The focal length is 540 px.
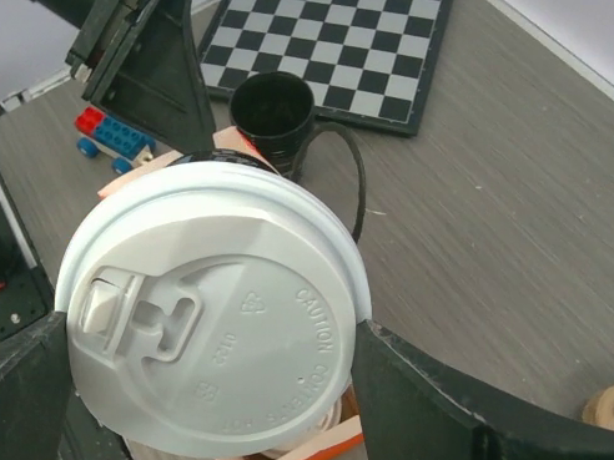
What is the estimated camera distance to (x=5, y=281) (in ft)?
1.963

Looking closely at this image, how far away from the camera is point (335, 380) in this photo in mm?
147

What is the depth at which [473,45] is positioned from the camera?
0.775 meters

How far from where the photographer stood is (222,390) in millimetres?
142

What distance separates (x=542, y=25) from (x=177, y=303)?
79.3cm

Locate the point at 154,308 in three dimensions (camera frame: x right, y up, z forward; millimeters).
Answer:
(-38, -20, 131)

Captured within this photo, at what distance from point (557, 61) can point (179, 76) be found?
0.613 m

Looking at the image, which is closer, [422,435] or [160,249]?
[422,435]

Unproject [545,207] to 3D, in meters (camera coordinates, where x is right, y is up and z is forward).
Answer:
(0.267, 0.024, 0.662)

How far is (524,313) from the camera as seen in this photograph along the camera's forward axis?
0.602 meters

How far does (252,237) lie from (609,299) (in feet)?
1.920

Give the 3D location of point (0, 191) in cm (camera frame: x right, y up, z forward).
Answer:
(-41.0, 5.3, 67.3)

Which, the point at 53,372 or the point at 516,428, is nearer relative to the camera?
the point at 516,428

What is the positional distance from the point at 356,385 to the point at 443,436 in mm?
55

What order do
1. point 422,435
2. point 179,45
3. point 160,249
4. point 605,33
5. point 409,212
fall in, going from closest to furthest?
point 422,435, point 160,249, point 179,45, point 409,212, point 605,33

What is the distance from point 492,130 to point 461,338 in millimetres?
274

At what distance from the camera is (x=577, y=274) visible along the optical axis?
62.3 centimetres

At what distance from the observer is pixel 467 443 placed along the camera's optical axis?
8.1cm

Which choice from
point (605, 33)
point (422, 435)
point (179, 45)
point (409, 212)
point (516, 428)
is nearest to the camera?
point (516, 428)

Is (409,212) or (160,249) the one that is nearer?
(160,249)

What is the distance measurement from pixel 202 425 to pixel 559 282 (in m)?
0.558

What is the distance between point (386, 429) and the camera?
0.383 feet

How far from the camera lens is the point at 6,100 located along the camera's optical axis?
801mm
